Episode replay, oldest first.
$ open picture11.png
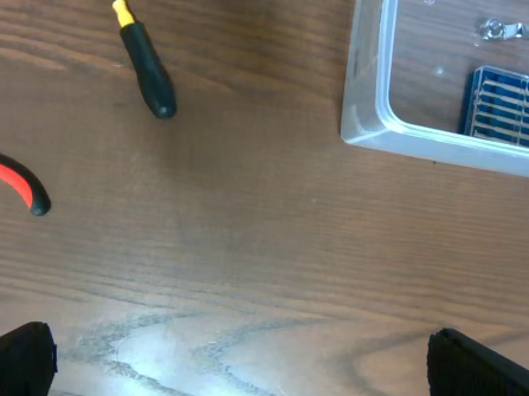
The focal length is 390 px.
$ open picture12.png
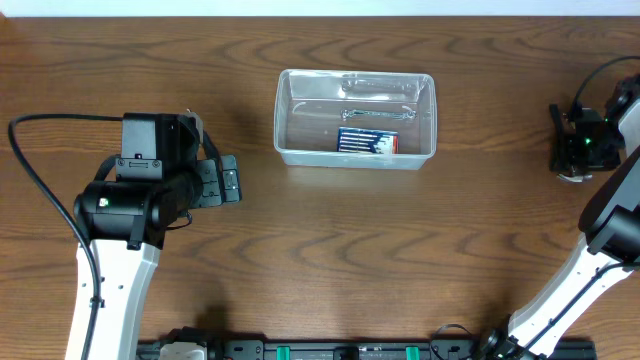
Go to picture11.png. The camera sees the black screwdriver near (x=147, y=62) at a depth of 0.30 meters.
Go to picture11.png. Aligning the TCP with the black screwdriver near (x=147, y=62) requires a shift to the left.
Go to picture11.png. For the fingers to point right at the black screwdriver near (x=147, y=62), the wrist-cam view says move up.
